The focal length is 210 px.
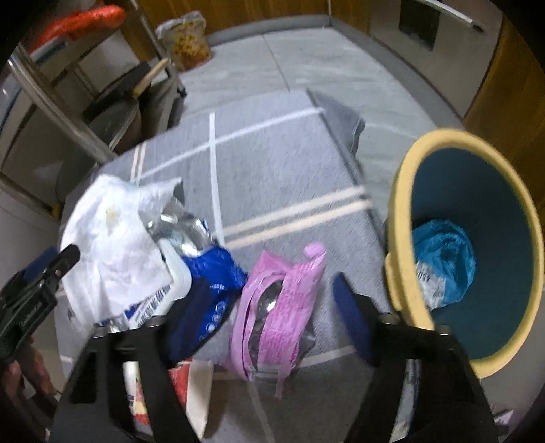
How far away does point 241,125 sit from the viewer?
23.5 centimetres

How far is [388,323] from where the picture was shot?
0.069 meters

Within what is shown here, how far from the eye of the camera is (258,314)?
0.113 metres

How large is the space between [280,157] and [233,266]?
0.392 feet

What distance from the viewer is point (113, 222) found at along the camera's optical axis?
0.164 m

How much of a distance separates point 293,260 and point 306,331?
2.32 inches

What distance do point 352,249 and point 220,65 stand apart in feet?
3.352

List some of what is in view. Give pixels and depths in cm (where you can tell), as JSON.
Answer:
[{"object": "red cup", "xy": [191, 381], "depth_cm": 11.4}, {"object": "pink wrapper", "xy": [276, 300], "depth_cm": 11.5}, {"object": "blue bag", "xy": [442, 258], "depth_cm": 28.5}, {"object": "yellow-rimmed blue bin", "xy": [402, 238], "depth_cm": 12.9}, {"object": "snack bag", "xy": [185, 41]}, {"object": "blue-and-white wipes pack", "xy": [211, 272], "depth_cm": 15.1}]

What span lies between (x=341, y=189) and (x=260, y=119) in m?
0.134

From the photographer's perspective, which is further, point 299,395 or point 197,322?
point 299,395

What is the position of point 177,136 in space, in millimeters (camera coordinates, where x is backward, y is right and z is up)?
(-253, -133, 124)

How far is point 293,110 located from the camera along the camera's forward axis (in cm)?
22.9

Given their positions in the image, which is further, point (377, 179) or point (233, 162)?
point (377, 179)

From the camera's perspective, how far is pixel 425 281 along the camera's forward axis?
0.872ft

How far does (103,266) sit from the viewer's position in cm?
14.4

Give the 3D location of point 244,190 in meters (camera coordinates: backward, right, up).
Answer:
(-0.202, -0.029, 0.034)

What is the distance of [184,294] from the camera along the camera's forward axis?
14.1cm

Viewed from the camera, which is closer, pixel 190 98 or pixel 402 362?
pixel 402 362
